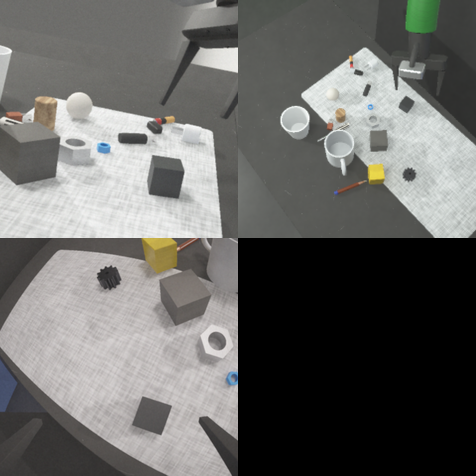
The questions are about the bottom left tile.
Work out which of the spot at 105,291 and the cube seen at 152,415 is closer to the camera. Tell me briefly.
Closer: the cube seen at 152,415
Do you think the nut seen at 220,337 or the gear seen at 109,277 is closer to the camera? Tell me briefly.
Closer: the nut
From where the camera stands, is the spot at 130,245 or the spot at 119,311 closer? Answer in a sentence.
The spot at 119,311 is nearer.
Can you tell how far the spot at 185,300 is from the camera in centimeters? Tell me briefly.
16.4 centimeters or so.
